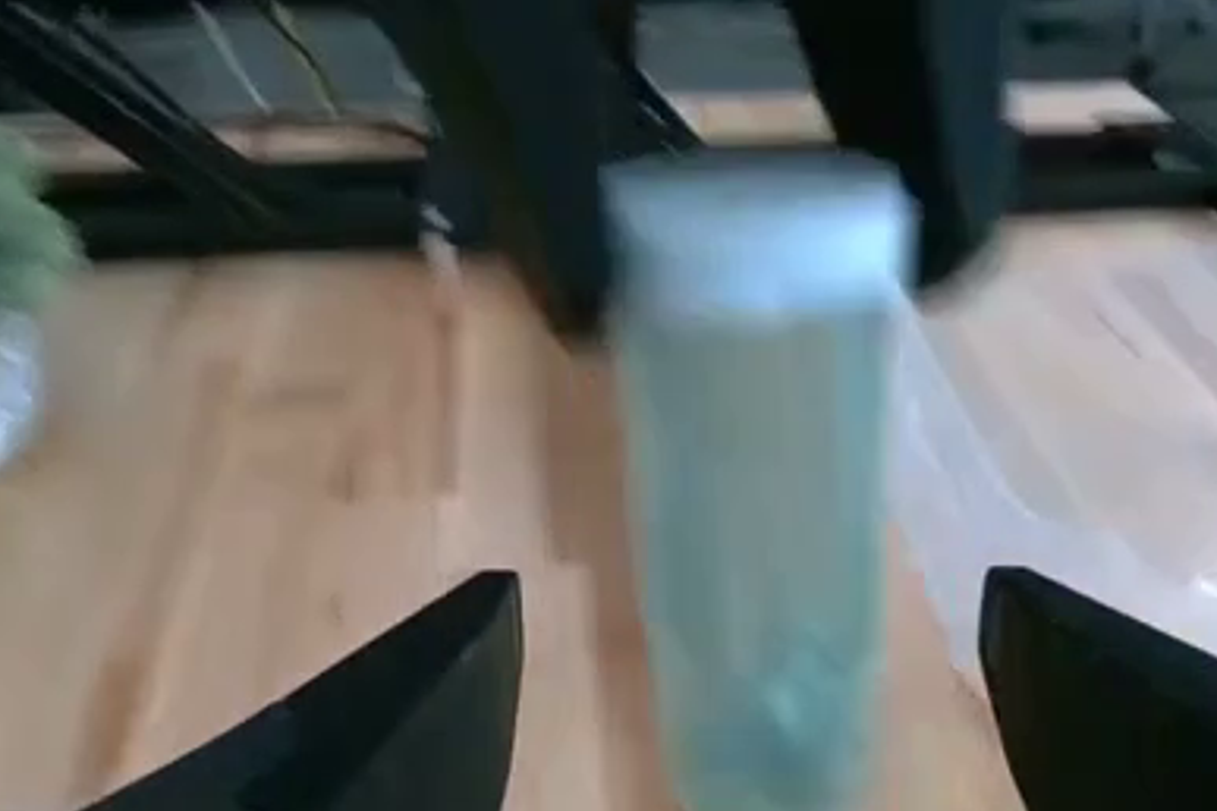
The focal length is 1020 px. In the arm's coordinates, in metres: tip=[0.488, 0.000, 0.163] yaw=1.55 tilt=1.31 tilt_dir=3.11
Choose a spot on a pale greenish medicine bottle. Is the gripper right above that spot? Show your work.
Pale greenish medicine bottle: pixel (762, 498)
Where the gripper would land: (773, 605)
Offset right in the picture ≈ -0.003 m
Offset up in the picture ≈ -0.008 m (measured parallel to the ground, though from here the point appears above the landing spot)
Picture right, in the arm's axes = (cos(yaw), sin(yaw)) = (cos(1.55), sin(1.55)) = (0.021, 1.000)
Picture up, in the arm's axes = (-sin(yaw), cos(yaw)) = (-1.000, 0.021)
Move = offset right × picture right + offset up × picture up = -0.003 × (0.021, 1.000) + (-0.008) × (-1.000, 0.021) = (0.008, -0.003) m
Goal = tip + move = (0.488, 0.000) + (0.008, -0.003) = (0.496, -0.003) m
Distance to move = √(0.008² + (-0.003)²) = 0.009 m
Lined up (within 0.02 m)? 0.009 < 0.02, so yes
